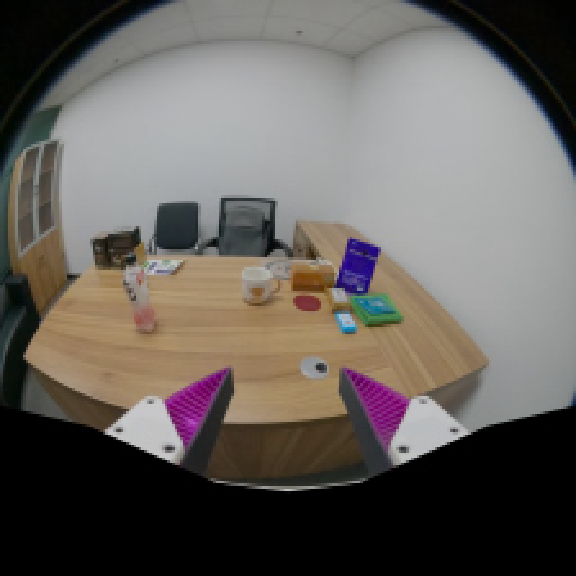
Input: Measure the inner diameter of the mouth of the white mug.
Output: 8 centimetres
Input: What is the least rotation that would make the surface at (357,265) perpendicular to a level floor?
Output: 10°
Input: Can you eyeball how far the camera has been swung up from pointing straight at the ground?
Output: 60°
